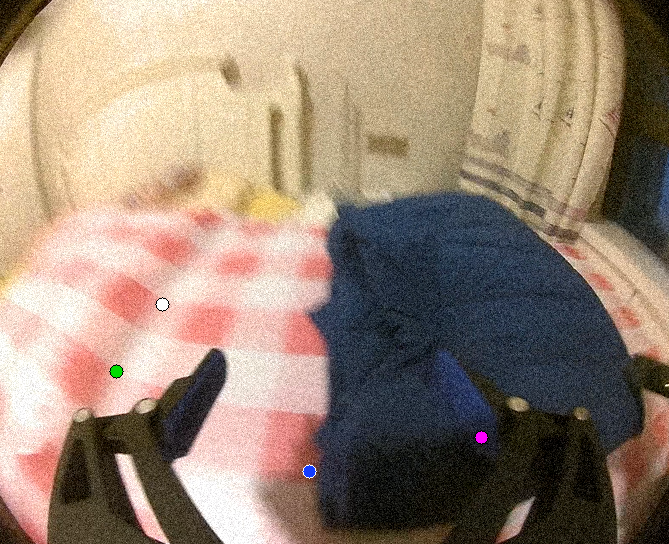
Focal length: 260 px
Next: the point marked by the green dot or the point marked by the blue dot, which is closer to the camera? the point marked by the blue dot
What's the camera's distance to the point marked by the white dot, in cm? 25.9 centimeters
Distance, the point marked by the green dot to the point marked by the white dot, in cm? 10.3 centimeters
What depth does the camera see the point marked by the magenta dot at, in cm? 6.2 centimeters
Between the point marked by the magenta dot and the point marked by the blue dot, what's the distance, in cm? 12.6 centimeters
